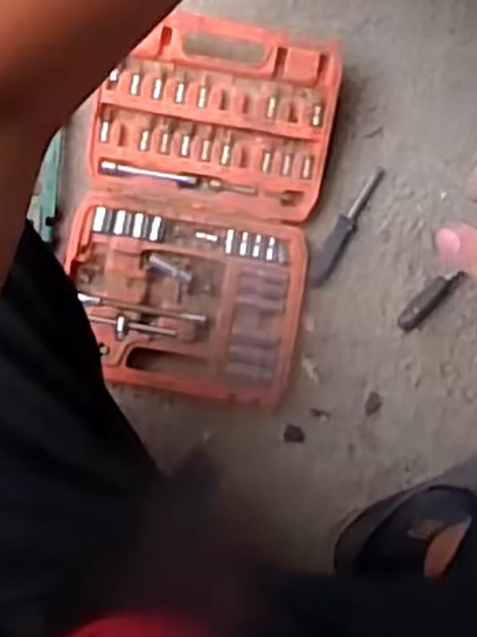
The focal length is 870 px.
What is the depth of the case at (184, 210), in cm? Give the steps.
Edges: (215, 16), (149, 391)
Physical span across the line of sight ~ 39.9 cm
Span in pixels = sqrt((215 - 149)**2 + (391 - 16)**2) = 381 px
Depth = focal length * physical span / span in pixels = 870 * 39.9 / 381 = 91.1 cm
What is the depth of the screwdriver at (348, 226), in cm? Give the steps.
Edges: (380, 167), (309, 284)
Physical span across the line of sight ~ 15.0 cm
Span in pixels = sqrt((380 - 309)**2 + (284 - 167)**2) = 137 px
Depth = focal length * physical span / span in pixels = 870 * 15.0 / 137 = 95.3 cm
